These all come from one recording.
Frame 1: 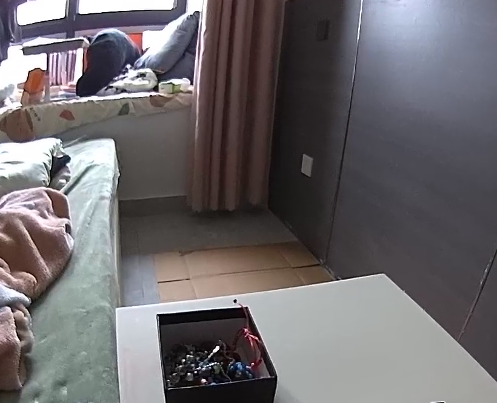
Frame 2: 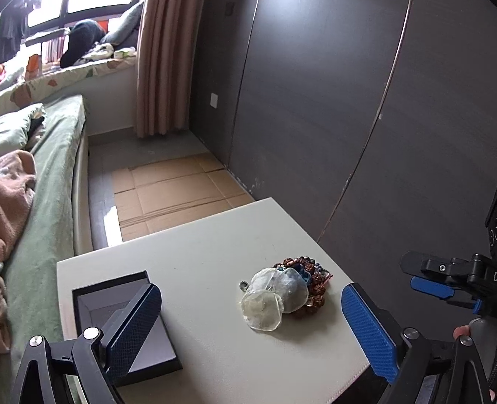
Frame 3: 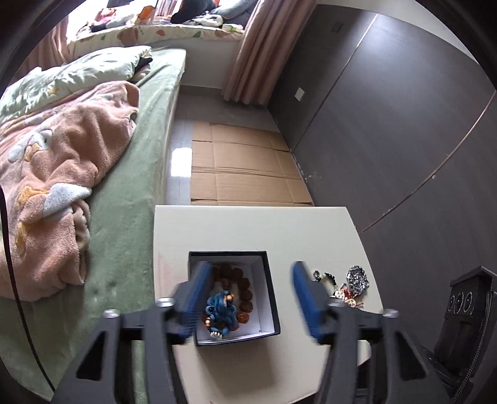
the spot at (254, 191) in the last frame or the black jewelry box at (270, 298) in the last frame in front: The black jewelry box at (270, 298) in the last frame
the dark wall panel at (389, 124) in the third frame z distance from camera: 0.58 m
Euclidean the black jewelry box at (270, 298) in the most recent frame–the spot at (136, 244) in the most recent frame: 0.21 m
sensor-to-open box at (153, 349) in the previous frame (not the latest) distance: 0.21 m
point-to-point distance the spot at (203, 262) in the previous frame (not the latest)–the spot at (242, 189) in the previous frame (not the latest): 0.94 m
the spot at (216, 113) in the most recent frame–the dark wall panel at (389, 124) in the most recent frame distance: 1.19 m
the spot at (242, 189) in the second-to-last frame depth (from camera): 1.26 m
